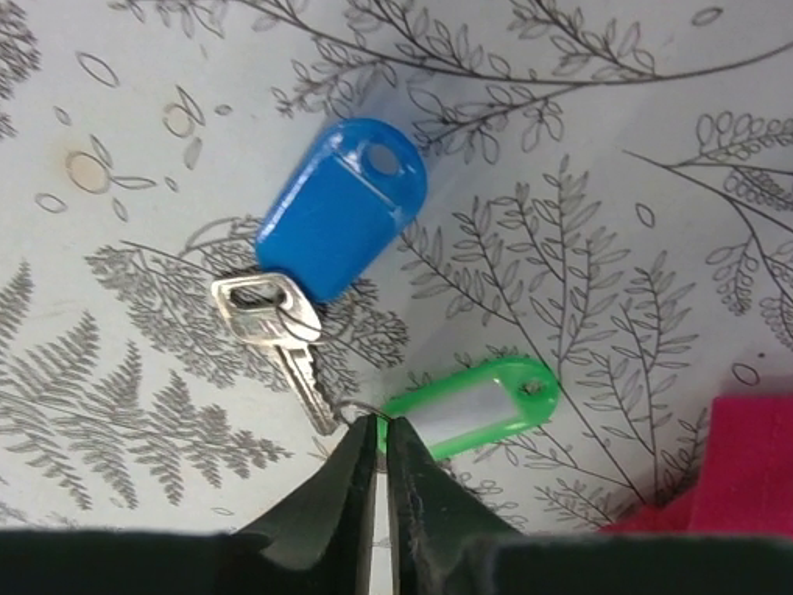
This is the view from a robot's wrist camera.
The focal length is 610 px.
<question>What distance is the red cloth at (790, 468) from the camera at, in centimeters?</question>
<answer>12.3 cm</answer>
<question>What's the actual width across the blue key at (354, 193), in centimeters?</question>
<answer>2.2 cm</answer>
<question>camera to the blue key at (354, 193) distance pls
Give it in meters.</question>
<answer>0.114 m</answer>
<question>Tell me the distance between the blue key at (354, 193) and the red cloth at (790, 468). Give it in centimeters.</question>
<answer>10.4 cm</answer>
